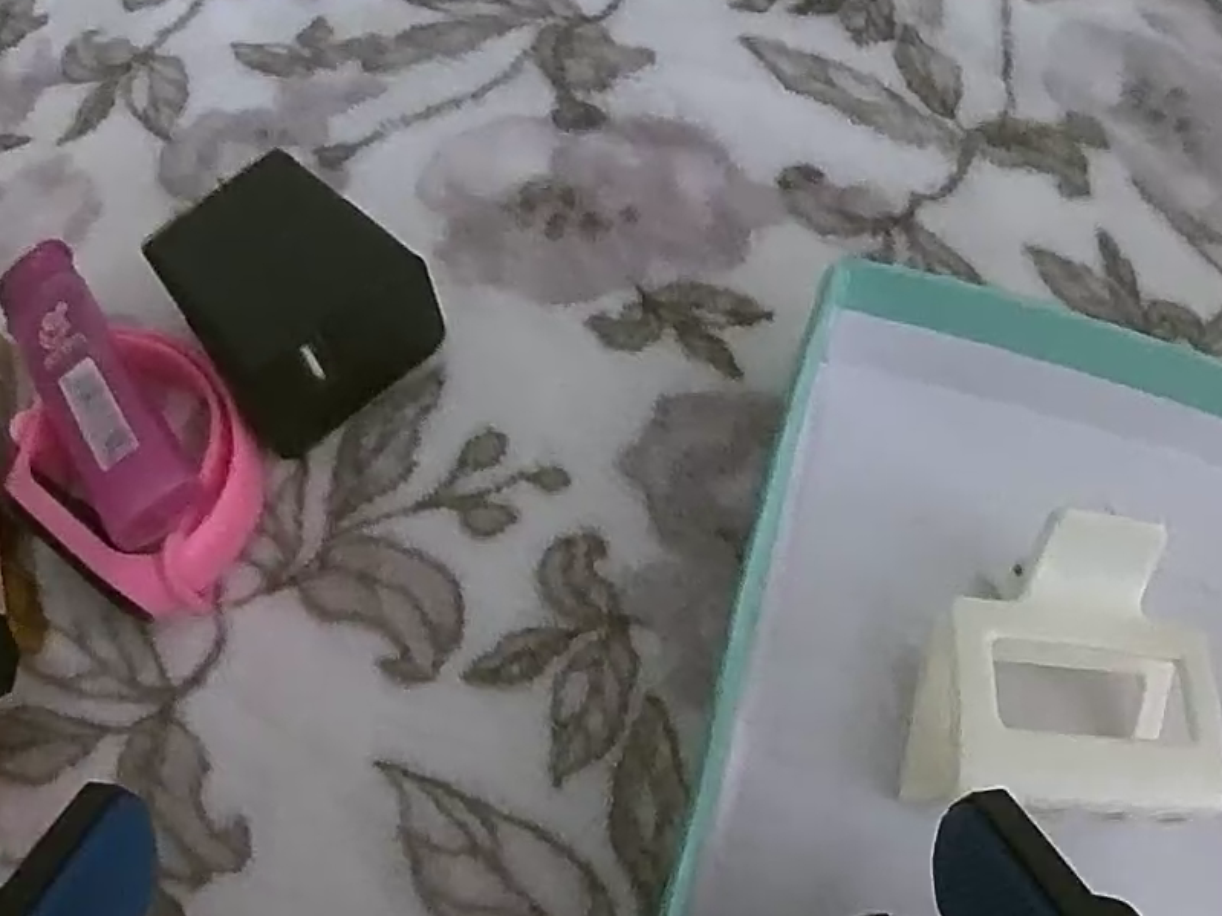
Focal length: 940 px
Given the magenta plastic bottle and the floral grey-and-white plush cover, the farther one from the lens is the floral grey-and-white plush cover.
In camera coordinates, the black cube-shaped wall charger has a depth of 6.5 inches.
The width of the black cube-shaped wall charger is 1.6 inches.
